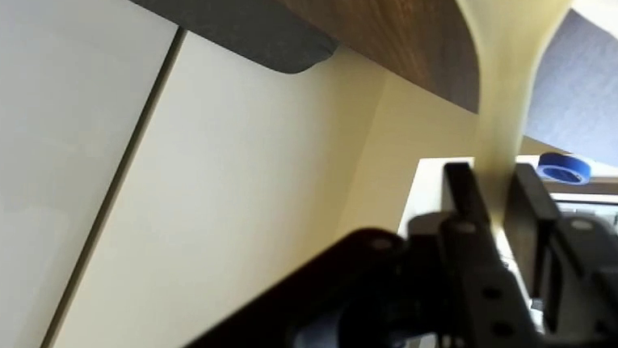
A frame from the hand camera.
Query: Where along the depth axis is the spot at (19,17), counting from the camera? Roughly is fine. Say it as you would aloud.
Result: one hundred thirty-nine centimetres
Query: I want to know how far the spot at (391,214) is from the camera. Roughly is fine. Say it as you would aloud.
Result: one hundred fifty-five centimetres
Query: does the spot at (426,19) sit further than 56 centimetres away from the lens
Result: no
Query: Is the wooden spoon located at (505,0) nearer the camera than the spot at (586,300), or is it the reverse?
Result: the spot at (586,300)
Query: How far off is the spot at (116,254) from whoever took this picture? Roughly is fine. Say it as you would aloud.
Result: one hundred fifty centimetres
Query: I want to know how far the spot at (516,142) is from the camera. Roughly is fine. Say it as you would aloud.
Result: fifteen centimetres
Query: Could you check if the spot at (191,129) is closer to the camera than 400 centimetres?
Result: yes
